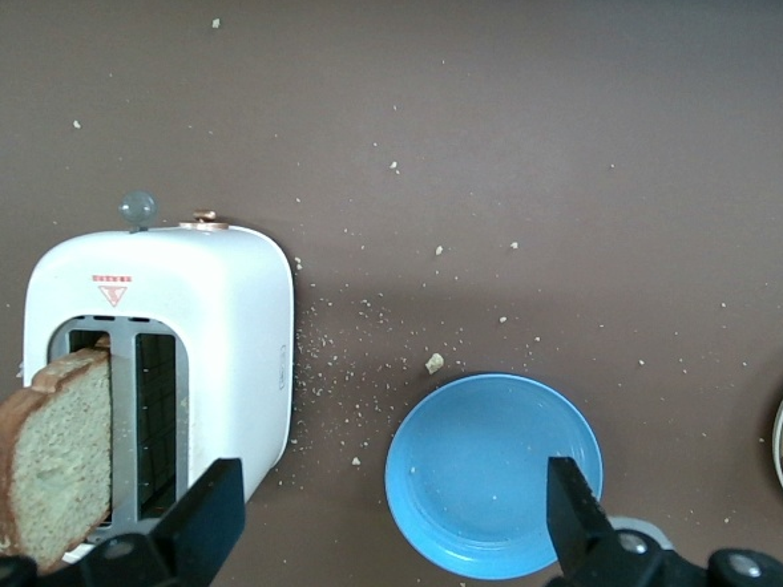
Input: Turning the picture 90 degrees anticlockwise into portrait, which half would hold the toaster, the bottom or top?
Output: Bottom.
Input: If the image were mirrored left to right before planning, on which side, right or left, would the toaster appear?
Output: Right.
